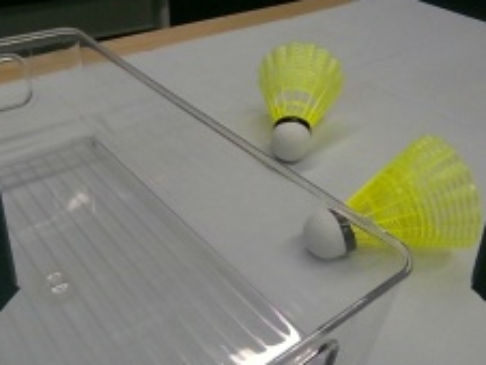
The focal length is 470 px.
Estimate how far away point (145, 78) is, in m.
0.232
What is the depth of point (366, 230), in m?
0.148
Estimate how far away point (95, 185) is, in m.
0.289
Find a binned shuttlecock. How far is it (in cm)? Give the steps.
Position in the image: (302, 78)
Edge pixels: (258, 80), (323, 115)
Span in the image = √((323 − 258)² + (115 − 80)²) = 74 px
Physical span ≈ 5.2 cm
Depth = focal length × physical span ÷ span in the image = 470 × 5.2 ÷ 74 = 33.0 cm
